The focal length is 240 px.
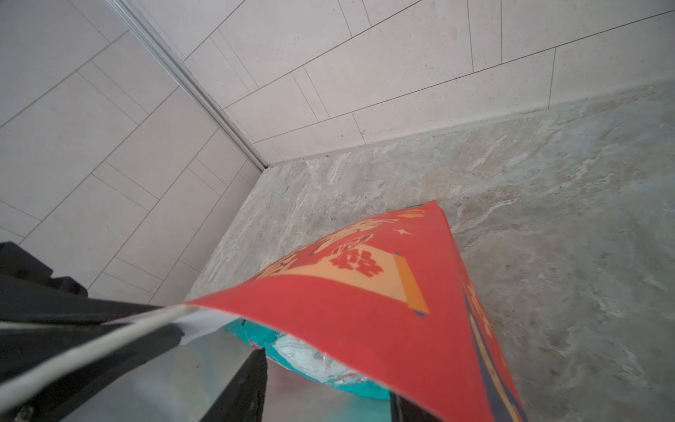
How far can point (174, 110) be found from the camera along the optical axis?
0.633 metres

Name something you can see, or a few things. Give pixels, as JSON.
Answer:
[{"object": "teal snack packet", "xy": [310, 356]}]

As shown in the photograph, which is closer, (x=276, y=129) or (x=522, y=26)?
(x=522, y=26)

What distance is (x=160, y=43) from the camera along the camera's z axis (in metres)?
0.591

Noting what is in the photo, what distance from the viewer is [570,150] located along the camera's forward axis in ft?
1.030

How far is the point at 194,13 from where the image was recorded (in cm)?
50.7

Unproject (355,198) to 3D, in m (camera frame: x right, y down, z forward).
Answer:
(0.058, -0.046, 0.488)

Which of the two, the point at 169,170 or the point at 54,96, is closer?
the point at 54,96

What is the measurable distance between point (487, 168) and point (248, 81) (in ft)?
1.850

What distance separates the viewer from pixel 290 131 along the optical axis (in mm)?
671

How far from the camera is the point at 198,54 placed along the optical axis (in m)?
0.592

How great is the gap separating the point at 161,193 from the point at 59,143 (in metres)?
0.195

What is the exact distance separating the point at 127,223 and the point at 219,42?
17.70 inches

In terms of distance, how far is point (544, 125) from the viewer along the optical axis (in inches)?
13.91

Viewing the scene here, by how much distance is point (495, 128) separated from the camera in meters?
0.397

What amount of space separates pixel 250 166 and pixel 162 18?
39.3 cm

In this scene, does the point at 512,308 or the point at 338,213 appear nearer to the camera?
the point at 512,308

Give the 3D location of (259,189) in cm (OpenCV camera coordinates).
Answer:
(-21.3, -10.0, 74.9)
